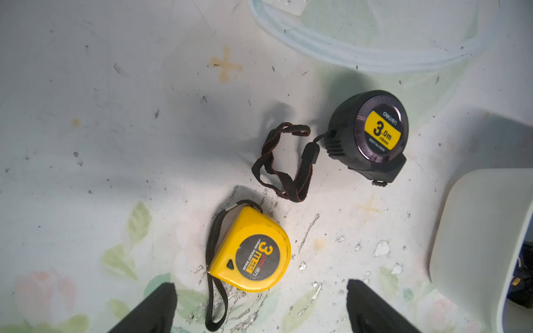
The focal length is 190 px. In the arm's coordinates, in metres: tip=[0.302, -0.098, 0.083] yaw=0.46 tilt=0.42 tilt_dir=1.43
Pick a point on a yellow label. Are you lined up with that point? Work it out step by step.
Yellow label: at (380, 130)
Where the gripper would land: (245, 242)
Gap right in the picture ≈ 0.103 m
Gap up in the picture ≈ 0.077 m
Picture right, in the arm's axes = (cos(yaw), sin(yaw)) = (cos(0.46), sin(0.46)) = (0.896, 0.444)
Picture up, in the arm's axes = (-sin(yaw), cos(yaw)) = (-0.444, 0.896)
Move = gap right * picture right + gap up * picture up = 0.103 * (0.896, 0.444) + 0.077 * (-0.444, 0.896) = (0.058, 0.115) m
New position = tip + move = (0.302, -0.098) + (0.058, 0.115) = (0.360, 0.017) m
Distance to move = sqrt(0.058^2 + 0.115^2) = 0.129 m
Lined up (within 0.02 m)? 0.129 >= 0.02, so no
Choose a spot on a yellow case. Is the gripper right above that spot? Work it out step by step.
Yellow case: at (256, 239)
Where the gripper would land: (245, 242)
Gap right in the picture ≈ 0.008 m
Gap up in the picture ≈ 0.000 m
Picture right, in the arm's axes = (cos(yaw), sin(yaw)) = (cos(0.46), sin(0.46)) = (0.896, 0.444)
Picture up, in the arm's axes = (-sin(yaw), cos(yaw)) = (-0.444, 0.896)
Move = gap right * picture right + gap up * picture up = 0.008 * (0.896, 0.444) + 0.000 * (-0.444, 0.896) = (0.007, 0.004) m
New position = tip + move = (0.302, -0.098) + (0.007, 0.004) = (0.309, -0.094) m
Distance to move = sqrt(0.007^2 + 0.004^2) = 0.008 m
Lined up (within 0.02 m)? 0.008 < 0.02, so yes
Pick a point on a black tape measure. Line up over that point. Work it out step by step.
Black tape measure: at (365, 136)
Where the gripper would land: (245, 242)
Gap right in the picture ≈ 0.089 m
Gap up in the picture ≈ 0.072 m
Picture right, in the arm's axes = (cos(yaw), sin(yaw)) = (cos(0.46), sin(0.46)) = (0.896, 0.444)
Picture up, in the arm's axes = (-sin(yaw), cos(yaw)) = (-0.444, 0.896)
Move = gap right * picture right + gap up * picture up = 0.089 * (0.896, 0.444) + 0.072 * (-0.444, 0.896) = (0.048, 0.104) m
New position = tip + move = (0.302, -0.098) + (0.048, 0.104) = (0.350, 0.006) m
Distance to move = sqrt(0.048^2 + 0.104^2) = 0.115 m
Lined up already (within 0.02 m)? 0.115 >= 0.02, so no
